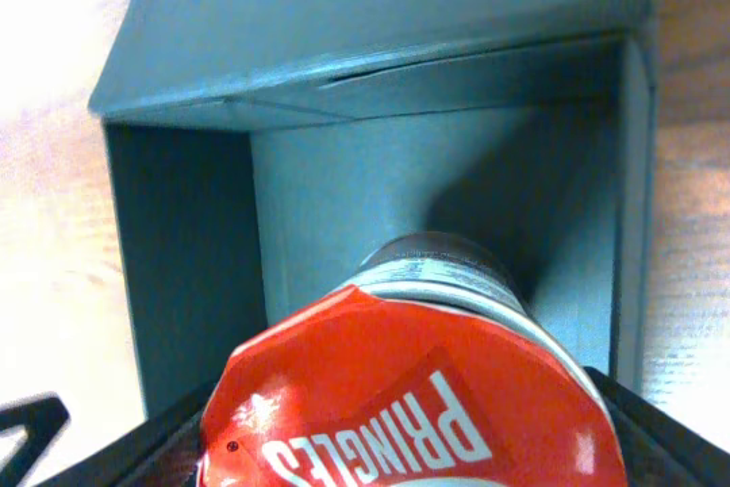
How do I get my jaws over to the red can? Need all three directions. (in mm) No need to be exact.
2 millimeters right, 22 millimeters up and 20 millimeters back
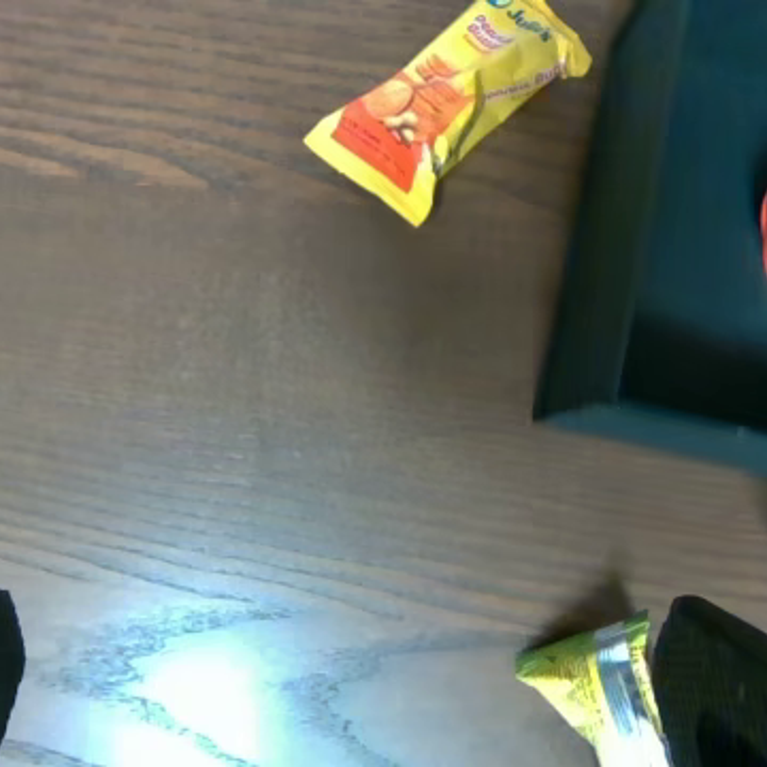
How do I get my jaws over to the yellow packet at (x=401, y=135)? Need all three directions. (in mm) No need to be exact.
28 millimeters right, 39 millimeters up and 234 millimeters forward
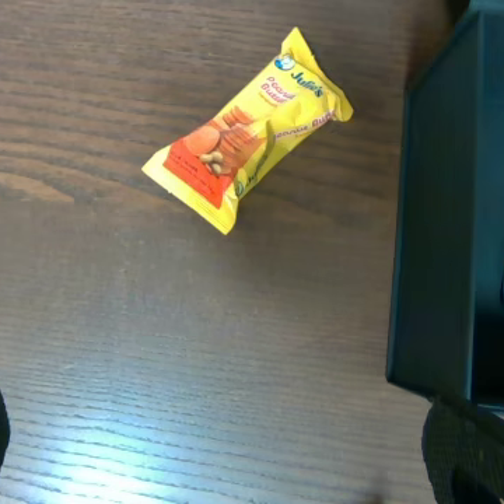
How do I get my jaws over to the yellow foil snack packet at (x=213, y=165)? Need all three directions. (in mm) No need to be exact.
1 millimeter right, 4 millimeters up and 179 millimeters forward
